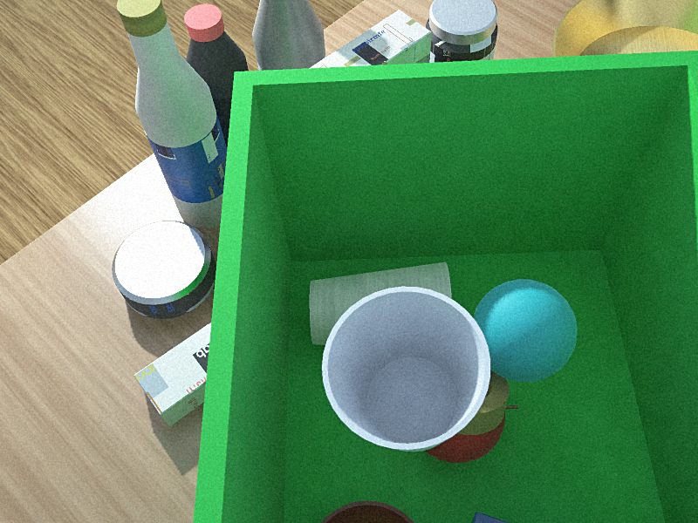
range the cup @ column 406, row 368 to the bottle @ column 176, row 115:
0.26 m
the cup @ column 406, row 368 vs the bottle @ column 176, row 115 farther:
The bottle
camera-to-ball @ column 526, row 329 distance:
0.44 m
